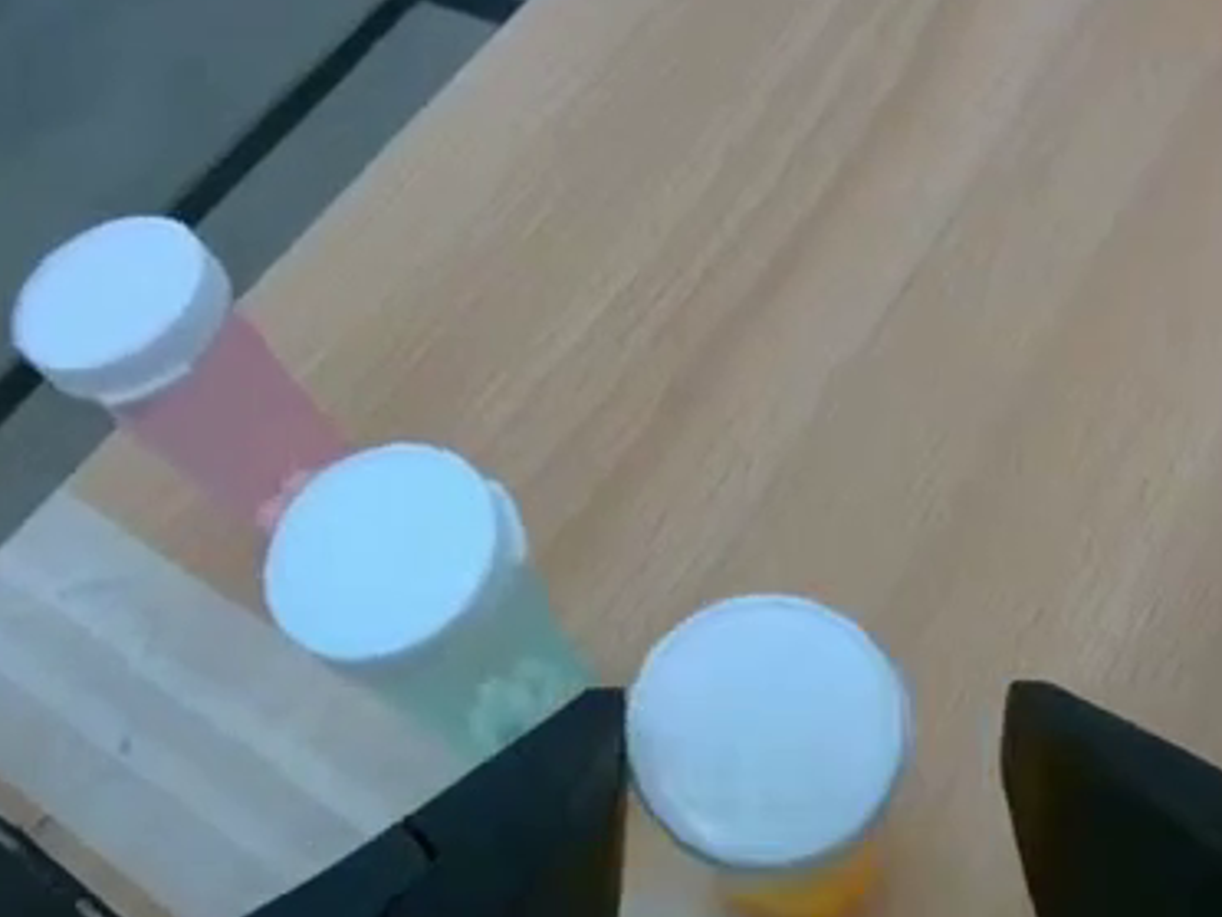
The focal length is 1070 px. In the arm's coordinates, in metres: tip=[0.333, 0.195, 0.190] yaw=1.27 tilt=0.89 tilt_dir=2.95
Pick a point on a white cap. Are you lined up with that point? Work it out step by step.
White cap: pixel (724, 731)
Spot straight below the gripper: (815, 733)
Offset right in the picture ≈ -0.008 m
Offset up in the picture ≈ -0.006 m
Picture right, in the arm's axes = (cos(yaw), sin(yaw)) = (cos(1.27), sin(1.27)) = (0.296, 0.955)
Picture up, in the arm's axes = (-sin(yaw), cos(yaw)) = (-0.955, 0.296)
Move = offset right × picture right + offset up × picture up = -0.008 × (0.296, 0.955) + (-0.006) × (-0.955, 0.296) = (0.003, -0.009) m
Goal = tip + move = (0.333, 0.195) + (0.003, -0.009) = (0.336, 0.186) m
Distance to move = √(0.003² + (-0.009)²) = 0.009 m
Lined up (within 0.02 m)? 0.009 < 0.02, so yes
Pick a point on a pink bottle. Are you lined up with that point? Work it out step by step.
Pink bottle: pixel (133, 330)
Spot straight below the gripper: (815, 733)
Offset right in the picture ≈ -0.084 m
Offset up in the picture ≈ 0.054 m
Picture right, in the arm's axes = (cos(yaw), sin(yaw)) = (cos(1.27), sin(1.27)) = (0.296, 0.955)
Picture up, in the arm's axes = (-sin(yaw), cos(yaw)) = (-0.955, 0.296)
Move = offset right × picture right + offset up × picture up = -0.084 × (0.296, 0.955) + 0.054 × (-0.955, 0.296) = (-0.076, -0.064) m
Goal = tip + move = (0.333, 0.195) + (-0.076, -0.064) = (0.257, 0.131) m
Distance to move = √((-0.076)² + (-0.064)²) = 0.099 m
Lined up (within 0.02 m)? 0.099 ≥ 0.02, so no
